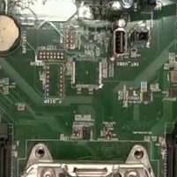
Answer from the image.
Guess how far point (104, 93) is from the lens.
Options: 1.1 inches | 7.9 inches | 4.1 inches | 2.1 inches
7.9 inches
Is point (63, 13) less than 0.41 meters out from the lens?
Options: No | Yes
Yes
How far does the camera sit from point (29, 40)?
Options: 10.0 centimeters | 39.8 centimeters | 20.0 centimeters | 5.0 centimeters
20.0 centimeters
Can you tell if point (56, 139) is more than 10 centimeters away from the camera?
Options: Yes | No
Yes
